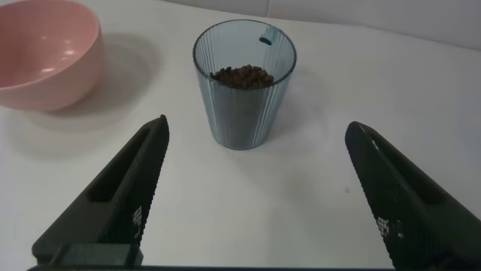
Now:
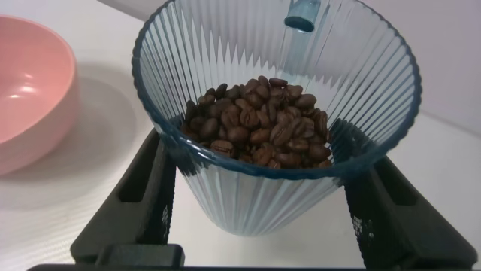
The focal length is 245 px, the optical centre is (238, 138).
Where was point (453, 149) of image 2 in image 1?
[435, 60]
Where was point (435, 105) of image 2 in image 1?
[416, 23]
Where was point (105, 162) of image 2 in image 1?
[131, 95]
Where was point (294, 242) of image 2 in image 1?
[282, 137]
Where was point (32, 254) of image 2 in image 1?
[91, 153]
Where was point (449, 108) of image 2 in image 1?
[430, 23]
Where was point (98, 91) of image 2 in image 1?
[119, 50]
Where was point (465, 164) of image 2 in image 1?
[446, 71]
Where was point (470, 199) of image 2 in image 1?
[448, 97]
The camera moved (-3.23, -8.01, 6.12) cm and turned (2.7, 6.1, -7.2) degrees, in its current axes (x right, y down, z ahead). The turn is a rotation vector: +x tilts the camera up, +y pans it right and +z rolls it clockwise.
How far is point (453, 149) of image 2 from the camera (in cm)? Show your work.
In image 1: (435, 60)
Lens distortion: small
Without the rotation = (435, 60) rotated by (-2.7, -6.1, 7.2) degrees = (400, 99)
Parallax in x = 400 - 453 = -53 px
Pixels from centre = 400 - 238 = 162 px
Depth = (focal length · move right - pixels from centre · move ahead) / parallax = (245 · (-3.23) - 162 · 6.12) / (-53) = (-791.35 - 991.44) / (-53) = -1782.79 / (-53) = 33.6 cm
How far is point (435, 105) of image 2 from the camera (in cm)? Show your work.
In image 1: (416, 23)
Lens distortion: small
Without the rotation = (416, 23) rotated by (-2.7, -6.1, 7.2) degrees = (387, 64)
Parallax in x = 387 - 435 = -48 px
Pixels from centre = 387 - 238 = 149 px
Depth = (focal length · move right - pixels from centre · move ahead) / parallax = (245 · (-3.23) - 149 · 6.12) / (-48) = (-791.35 - 911.88) / (-48) = -1703.23 / (-48) = 35.5 cm
